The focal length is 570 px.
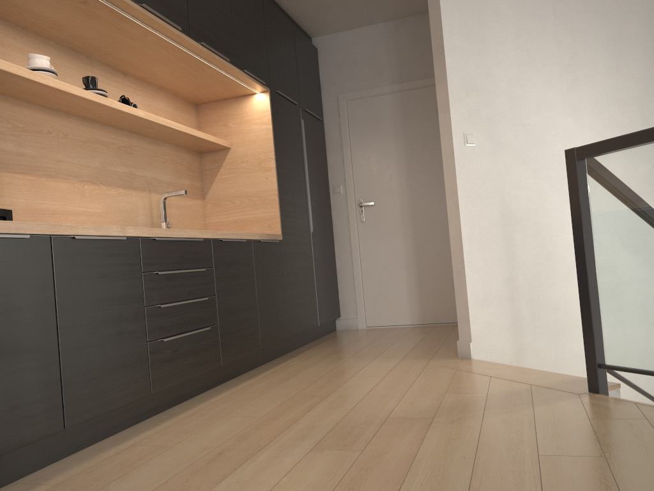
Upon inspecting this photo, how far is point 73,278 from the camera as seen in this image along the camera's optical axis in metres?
2.10

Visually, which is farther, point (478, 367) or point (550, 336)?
point (550, 336)

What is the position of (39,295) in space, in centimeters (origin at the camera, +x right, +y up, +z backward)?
(-99, -17, -195)

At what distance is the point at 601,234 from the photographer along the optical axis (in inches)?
88.5

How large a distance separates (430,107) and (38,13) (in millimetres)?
3201

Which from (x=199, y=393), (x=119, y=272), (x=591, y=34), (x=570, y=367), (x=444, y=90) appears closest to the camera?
(x=119, y=272)

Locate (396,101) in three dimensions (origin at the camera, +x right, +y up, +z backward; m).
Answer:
(0.62, 1.26, -4.99)

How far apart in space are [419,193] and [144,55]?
8.53 ft

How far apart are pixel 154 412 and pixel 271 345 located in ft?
4.33

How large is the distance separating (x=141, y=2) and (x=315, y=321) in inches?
105

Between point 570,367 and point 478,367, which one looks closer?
point 478,367

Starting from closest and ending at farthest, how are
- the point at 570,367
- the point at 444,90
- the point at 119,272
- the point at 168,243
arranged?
the point at 119,272
the point at 168,243
the point at 444,90
the point at 570,367

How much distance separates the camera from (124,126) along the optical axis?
3.31 meters

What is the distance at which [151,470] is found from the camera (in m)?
1.84

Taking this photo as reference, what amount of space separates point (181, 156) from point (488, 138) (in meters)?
2.07

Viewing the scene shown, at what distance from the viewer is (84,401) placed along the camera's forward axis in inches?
82.7

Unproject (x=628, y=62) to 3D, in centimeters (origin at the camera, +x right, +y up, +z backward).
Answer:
(214, 130, -402)

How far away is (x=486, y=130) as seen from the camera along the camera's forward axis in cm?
339

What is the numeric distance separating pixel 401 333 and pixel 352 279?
2.55 feet

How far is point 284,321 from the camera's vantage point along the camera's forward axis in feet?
12.9

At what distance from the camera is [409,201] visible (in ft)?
16.3

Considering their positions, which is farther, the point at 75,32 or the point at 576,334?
the point at 576,334

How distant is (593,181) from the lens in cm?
227
